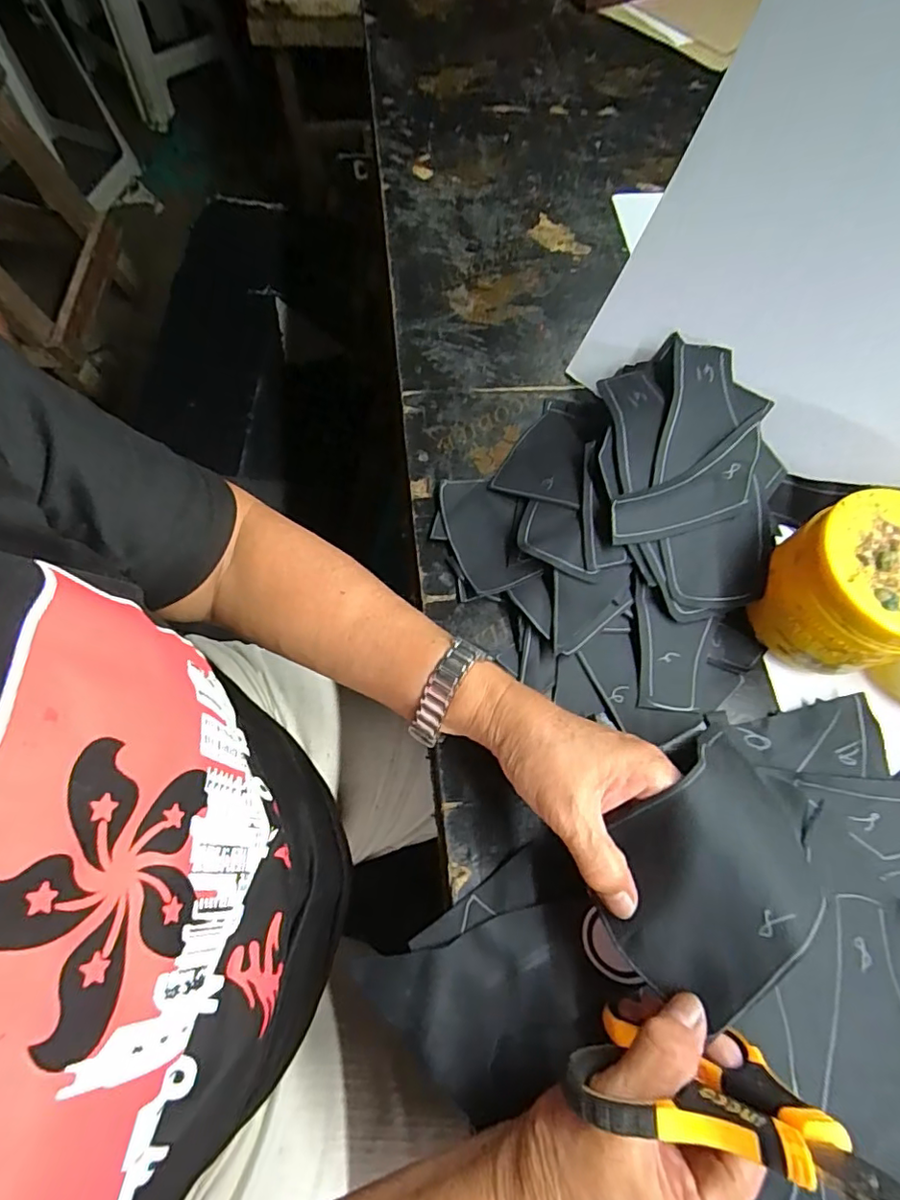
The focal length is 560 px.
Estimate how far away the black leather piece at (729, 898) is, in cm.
26.5
